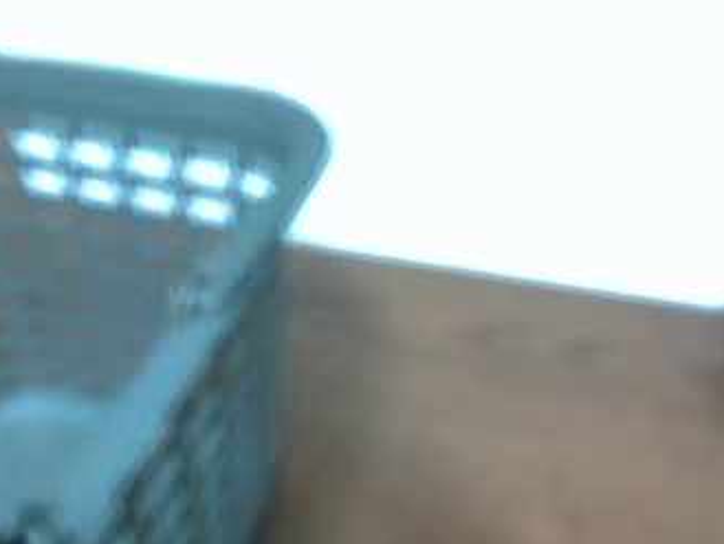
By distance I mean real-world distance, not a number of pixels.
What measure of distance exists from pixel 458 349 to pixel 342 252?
0.592 ft

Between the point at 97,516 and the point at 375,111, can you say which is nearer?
the point at 97,516

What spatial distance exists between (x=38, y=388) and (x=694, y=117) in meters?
0.553

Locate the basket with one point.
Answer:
[7,357]

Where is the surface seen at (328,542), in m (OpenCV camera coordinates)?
(-0.022, 0.180, 0.465)

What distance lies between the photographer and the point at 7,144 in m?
0.417

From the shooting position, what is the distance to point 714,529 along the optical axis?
0.481 meters

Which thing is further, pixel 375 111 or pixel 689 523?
pixel 375 111

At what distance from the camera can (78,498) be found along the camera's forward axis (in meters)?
0.169

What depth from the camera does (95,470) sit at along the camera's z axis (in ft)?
0.573

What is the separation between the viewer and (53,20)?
25.35 inches

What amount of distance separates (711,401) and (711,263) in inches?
5.53

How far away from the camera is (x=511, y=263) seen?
70.3 centimetres

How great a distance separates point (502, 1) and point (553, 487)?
36.7 cm

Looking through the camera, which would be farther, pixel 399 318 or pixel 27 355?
pixel 399 318

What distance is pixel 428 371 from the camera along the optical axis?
1.971 ft

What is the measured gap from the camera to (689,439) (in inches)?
21.54

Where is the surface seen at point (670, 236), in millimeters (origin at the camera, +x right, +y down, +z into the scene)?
(282, -32, 646)
